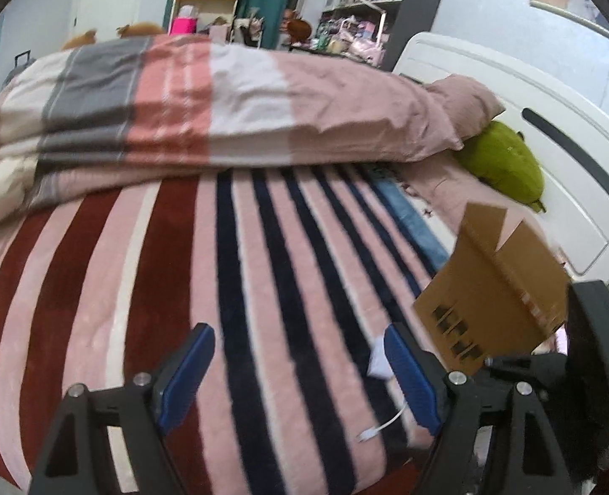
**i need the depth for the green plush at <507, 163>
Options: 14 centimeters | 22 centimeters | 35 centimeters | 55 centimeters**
55 centimeters

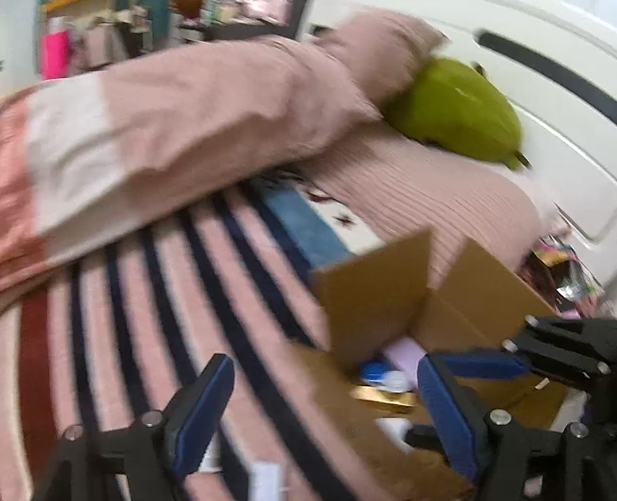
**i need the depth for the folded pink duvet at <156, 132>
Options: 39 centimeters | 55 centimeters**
39 centimeters

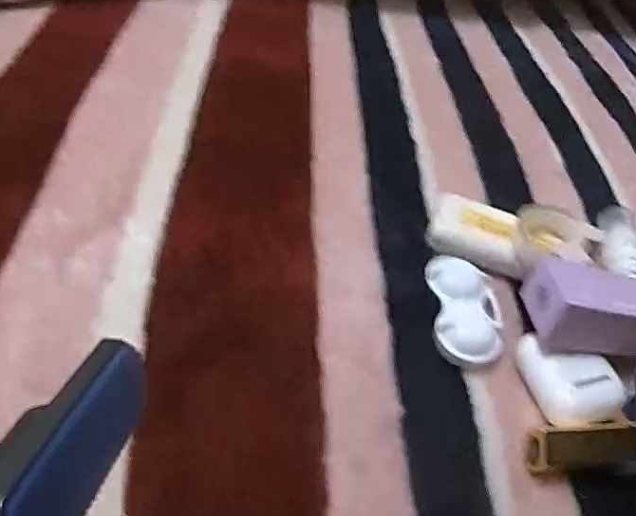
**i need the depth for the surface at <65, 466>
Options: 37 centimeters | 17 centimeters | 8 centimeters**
8 centimeters

